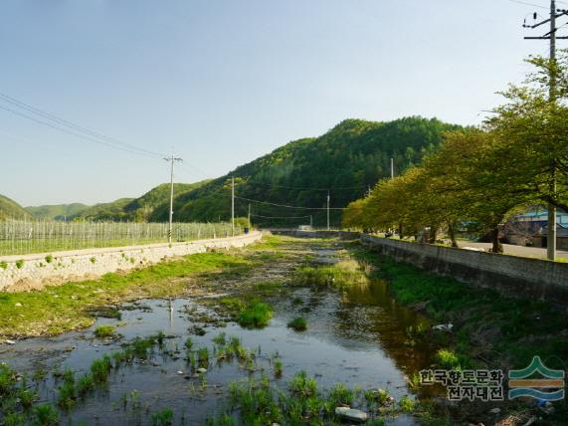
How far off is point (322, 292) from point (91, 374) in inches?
779

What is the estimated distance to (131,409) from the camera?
10.3 m

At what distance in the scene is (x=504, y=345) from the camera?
14.7 meters

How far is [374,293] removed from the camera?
96.4 ft

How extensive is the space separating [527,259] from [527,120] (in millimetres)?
6234

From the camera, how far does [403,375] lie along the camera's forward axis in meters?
13.3

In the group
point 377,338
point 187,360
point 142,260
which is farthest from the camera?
point 142,260

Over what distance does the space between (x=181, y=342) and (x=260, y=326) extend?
4526mm

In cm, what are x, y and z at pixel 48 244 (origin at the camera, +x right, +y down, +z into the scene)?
(-2394, 319, 4063)

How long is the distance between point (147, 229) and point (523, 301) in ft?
160

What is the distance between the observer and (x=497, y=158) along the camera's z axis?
63.6ft

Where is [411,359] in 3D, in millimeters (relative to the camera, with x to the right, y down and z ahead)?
(4589, 5302, 14896)

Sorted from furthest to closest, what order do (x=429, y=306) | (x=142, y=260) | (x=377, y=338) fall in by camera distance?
1. (x=142, y=260)
2. (x=429, y=306)
3. (x=377, y=338)

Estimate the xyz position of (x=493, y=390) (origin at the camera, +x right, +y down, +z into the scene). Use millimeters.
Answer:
(5888, 4991, 11664)

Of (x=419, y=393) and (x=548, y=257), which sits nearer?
(x=419, y=393)

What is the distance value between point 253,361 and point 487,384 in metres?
7.40

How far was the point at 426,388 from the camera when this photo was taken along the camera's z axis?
12.2 m

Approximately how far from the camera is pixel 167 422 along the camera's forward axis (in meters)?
9.62

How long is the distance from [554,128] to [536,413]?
1087cm

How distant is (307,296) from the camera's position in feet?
92.9

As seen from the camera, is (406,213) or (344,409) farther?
(406,213)

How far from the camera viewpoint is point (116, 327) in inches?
726

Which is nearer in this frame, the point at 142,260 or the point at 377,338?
the point at 377,338
